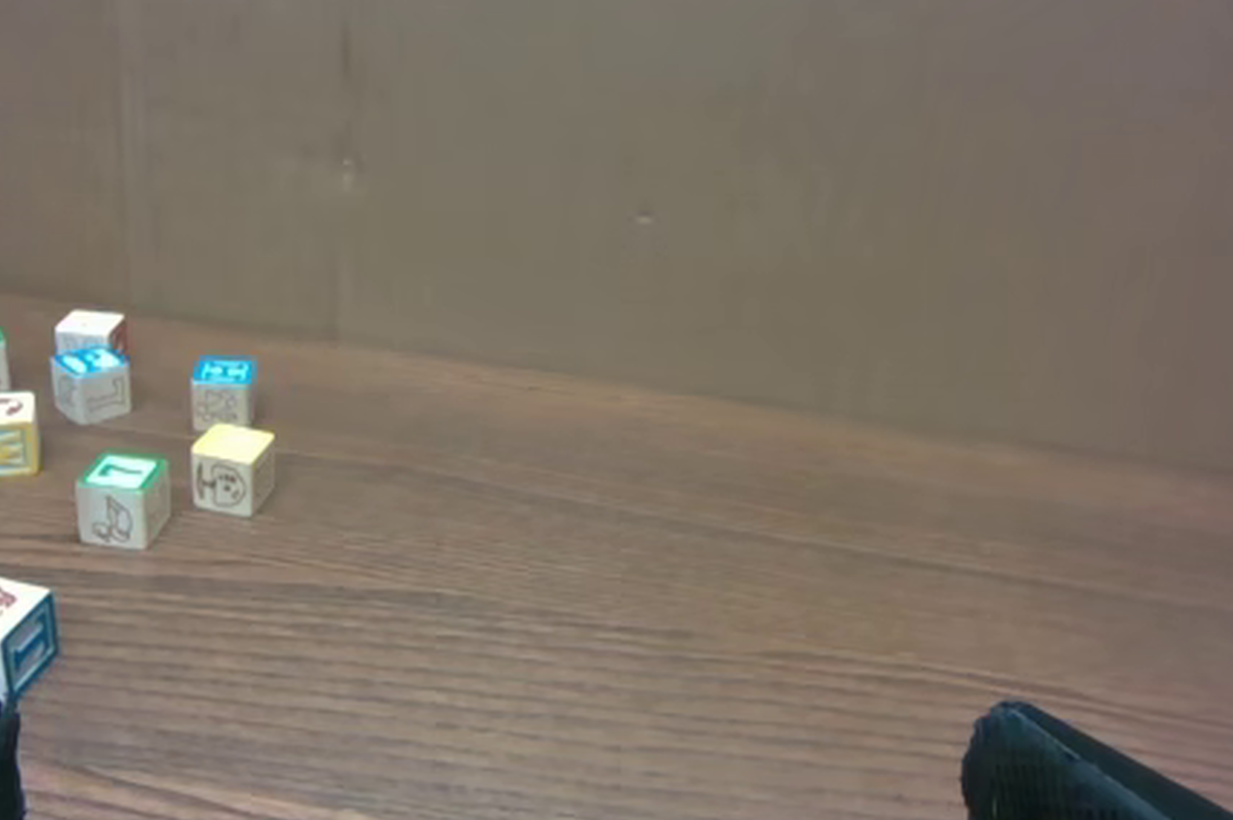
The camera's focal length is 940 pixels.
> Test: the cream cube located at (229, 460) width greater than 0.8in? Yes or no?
Yes
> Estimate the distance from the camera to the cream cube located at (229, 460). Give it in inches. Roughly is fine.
17in
